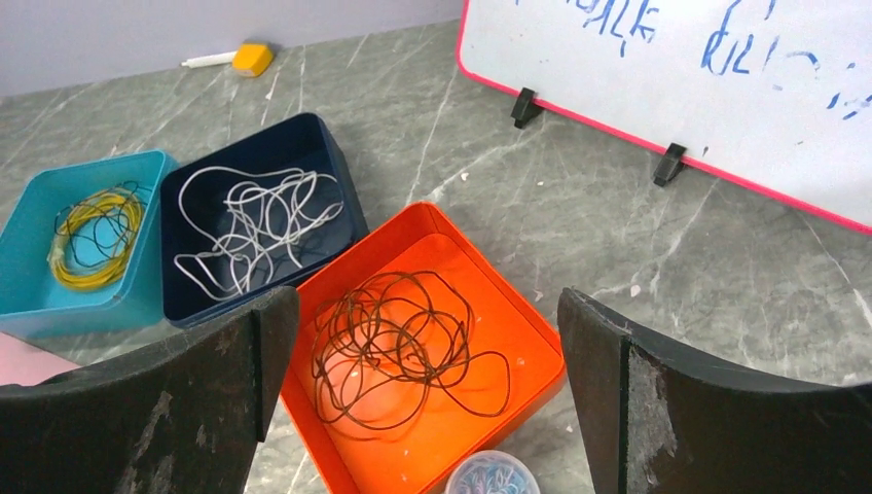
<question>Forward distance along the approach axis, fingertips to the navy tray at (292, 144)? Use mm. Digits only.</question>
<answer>319</answer>
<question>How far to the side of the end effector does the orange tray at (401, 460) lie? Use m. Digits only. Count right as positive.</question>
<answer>-0.027</answer>
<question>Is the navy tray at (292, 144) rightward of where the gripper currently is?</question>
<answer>no</answer>
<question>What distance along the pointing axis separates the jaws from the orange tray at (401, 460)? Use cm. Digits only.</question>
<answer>1.1</answer>
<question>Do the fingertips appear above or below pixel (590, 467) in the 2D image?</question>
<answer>above</answer>
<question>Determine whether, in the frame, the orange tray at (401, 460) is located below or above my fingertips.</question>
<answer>below</answer>
